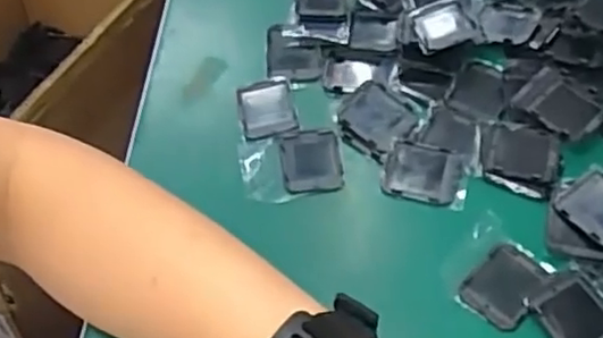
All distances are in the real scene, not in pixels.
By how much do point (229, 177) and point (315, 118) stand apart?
6.2 centimetres

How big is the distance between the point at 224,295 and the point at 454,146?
0.16m

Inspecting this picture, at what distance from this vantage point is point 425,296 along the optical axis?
1.198 feet

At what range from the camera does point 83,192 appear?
341 millimetres

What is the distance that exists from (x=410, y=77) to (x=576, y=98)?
93 millimetres

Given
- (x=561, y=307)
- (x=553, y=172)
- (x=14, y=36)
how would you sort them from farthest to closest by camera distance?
(x=14, y=36) > (x=553, y=172) > (x=561, y=307)

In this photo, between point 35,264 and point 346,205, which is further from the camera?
point 346,205

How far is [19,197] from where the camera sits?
34.6cm

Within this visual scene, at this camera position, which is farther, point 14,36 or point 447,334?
point 14,36

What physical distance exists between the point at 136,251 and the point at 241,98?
0.472 ft

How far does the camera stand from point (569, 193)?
1.266 ft

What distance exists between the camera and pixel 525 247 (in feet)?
1.23

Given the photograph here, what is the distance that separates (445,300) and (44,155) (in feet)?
0.67

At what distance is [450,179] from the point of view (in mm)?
398

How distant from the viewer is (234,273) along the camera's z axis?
1.038ft

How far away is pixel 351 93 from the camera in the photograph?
43.0 cm

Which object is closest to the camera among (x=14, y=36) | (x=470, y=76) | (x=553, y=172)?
(x=553, y=172)

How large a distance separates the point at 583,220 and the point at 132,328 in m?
0.23

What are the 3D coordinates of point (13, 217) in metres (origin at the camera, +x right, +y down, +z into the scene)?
(-0.135, 0.023, 0.352)

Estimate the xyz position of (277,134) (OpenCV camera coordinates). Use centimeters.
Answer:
(-1.3, -2.0, 42.1)

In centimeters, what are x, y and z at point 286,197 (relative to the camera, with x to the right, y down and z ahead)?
(-0.8, 1.5, 39.8)

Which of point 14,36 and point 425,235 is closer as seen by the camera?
point 425,235

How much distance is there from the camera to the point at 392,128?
1.356ft
